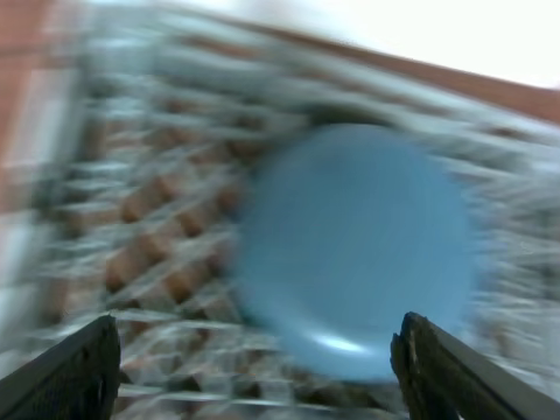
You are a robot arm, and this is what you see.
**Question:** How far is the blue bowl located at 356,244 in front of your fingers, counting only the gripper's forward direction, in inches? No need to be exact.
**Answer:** 6 inches.

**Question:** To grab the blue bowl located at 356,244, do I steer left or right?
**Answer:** Right.

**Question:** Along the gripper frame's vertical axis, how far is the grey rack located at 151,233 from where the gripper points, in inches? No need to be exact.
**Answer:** Down: 3 inches.

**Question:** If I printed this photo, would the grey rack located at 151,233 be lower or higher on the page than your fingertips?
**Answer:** Higher.

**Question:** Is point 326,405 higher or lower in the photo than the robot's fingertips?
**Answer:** Lower.

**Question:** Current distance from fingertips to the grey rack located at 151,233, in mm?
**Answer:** 240 millimeters.

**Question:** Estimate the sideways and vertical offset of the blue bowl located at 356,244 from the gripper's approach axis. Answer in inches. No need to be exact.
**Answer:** Right: 3 inches; down: 2 inches.

